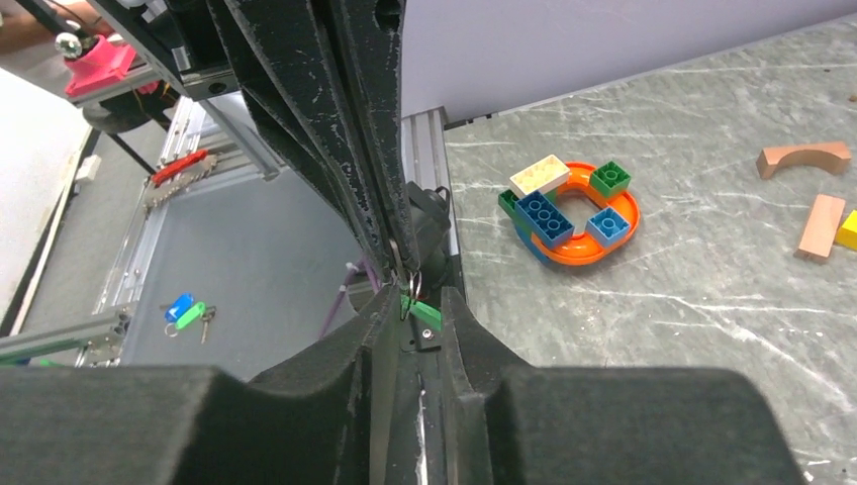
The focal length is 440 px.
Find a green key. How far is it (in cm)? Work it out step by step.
Position in the image: (194, 312)
Endpoints: (175, 326), (206, 304)
Apparent size = √((206 - 175)² + (326 - 304)²) = 38 px
True size ≈ 5.1 cm
Distance = focal length · true size / apparent size = 440 · 5.1 / 38 = 59.1 cm
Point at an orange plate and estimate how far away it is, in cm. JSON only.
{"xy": [581, 252], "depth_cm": 47.9}
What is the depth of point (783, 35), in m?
0.607
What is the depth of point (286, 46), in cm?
10.7
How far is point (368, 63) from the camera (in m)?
0.117
